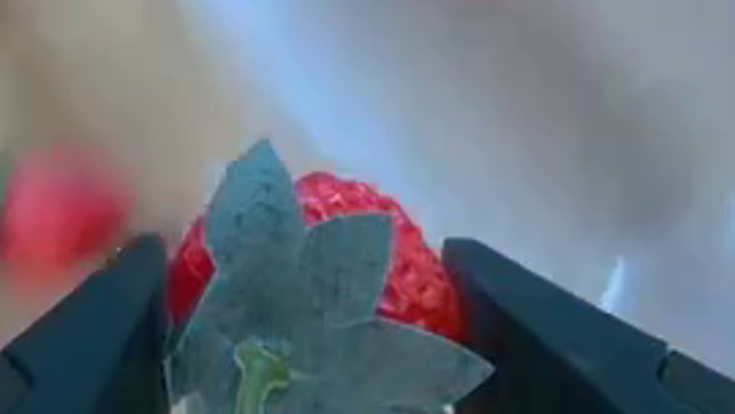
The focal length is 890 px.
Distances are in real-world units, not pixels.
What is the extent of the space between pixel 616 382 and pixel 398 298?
0.082 feet

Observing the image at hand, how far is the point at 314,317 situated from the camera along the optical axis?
90 millimetres

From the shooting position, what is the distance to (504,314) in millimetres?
89

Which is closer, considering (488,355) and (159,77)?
(488,355)

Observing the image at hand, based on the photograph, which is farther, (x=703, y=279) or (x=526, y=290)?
(x=703, y=279)

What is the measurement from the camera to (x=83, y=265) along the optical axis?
231 mm

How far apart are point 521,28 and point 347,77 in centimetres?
4.2

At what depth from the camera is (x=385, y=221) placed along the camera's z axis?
0.093 metres

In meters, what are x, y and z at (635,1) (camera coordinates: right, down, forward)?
(0.060, -0.047, 0.206)

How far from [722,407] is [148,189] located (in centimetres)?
17.8

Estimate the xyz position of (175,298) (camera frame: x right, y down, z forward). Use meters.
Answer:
(-0.021, 0.010, 0.094)

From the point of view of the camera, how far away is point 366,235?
0.302ft

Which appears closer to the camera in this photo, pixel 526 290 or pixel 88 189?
pixel 526 290

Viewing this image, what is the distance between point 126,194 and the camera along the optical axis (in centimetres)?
22.8

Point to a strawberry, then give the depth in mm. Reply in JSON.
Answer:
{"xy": [303, 292], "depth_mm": 90}

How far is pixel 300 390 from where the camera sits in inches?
3.57

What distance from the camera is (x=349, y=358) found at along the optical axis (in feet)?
0.297

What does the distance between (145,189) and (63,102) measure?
0.032 m
